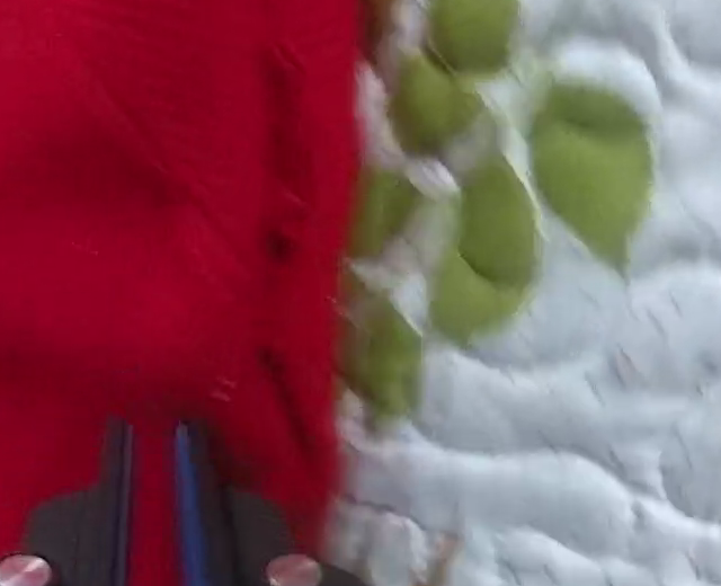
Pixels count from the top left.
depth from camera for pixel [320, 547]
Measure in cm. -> The z-distance from the camera to pixel [320, 547] is 12.2 centimetres.
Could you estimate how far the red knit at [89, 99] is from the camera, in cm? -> The red knit at [89, 99] has a depth from the camera of 11.0 centimetres.
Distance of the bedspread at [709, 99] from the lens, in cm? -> The range from the camera to the bedspread at [709, 99] is 8.6 centimetres.
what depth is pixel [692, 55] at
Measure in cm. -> The range from the camera to pixel [692, 55] is 8.6 centimetres.
